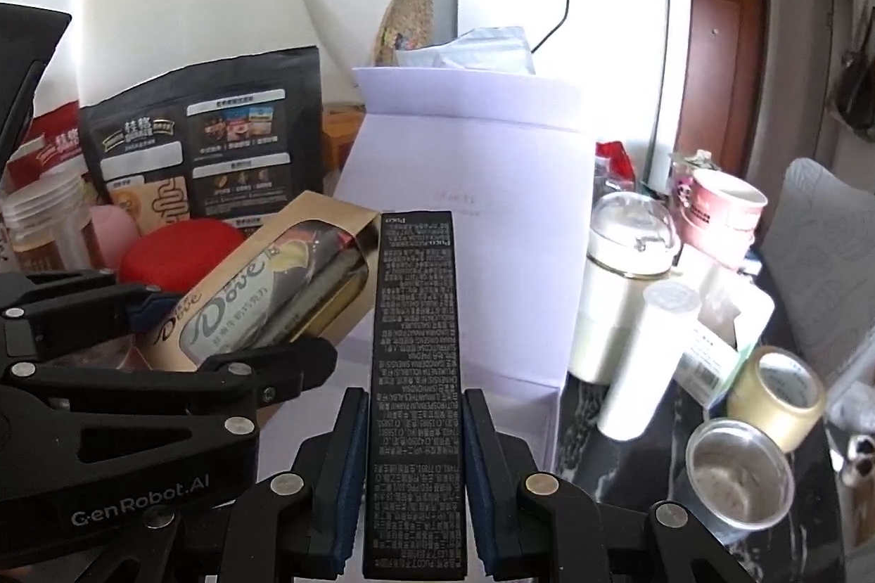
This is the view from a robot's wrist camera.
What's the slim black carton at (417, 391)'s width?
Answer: 25 mm
